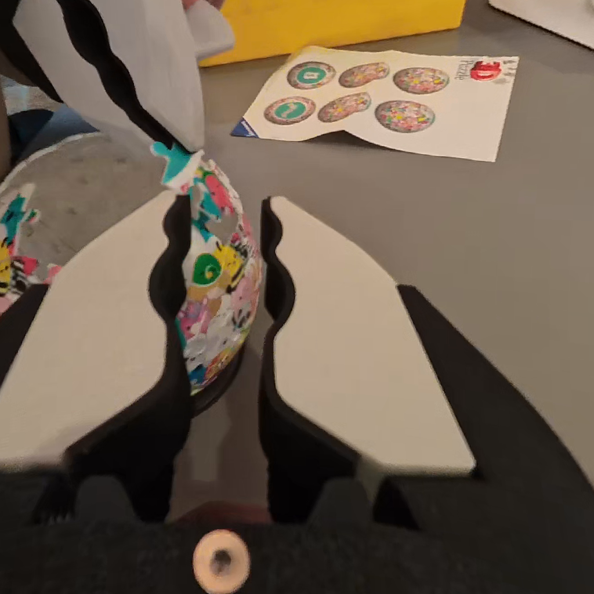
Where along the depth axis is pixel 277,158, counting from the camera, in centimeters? About 36.2 centimeters
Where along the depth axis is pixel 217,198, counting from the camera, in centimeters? About 16.7 centimeters
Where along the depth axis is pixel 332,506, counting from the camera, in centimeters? About 6.2 centimeters
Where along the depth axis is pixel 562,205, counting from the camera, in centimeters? About 30.4 centimeters
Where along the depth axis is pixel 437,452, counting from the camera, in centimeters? About 7.1 centimeters
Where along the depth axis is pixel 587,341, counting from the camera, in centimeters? About 25.0 centimeters
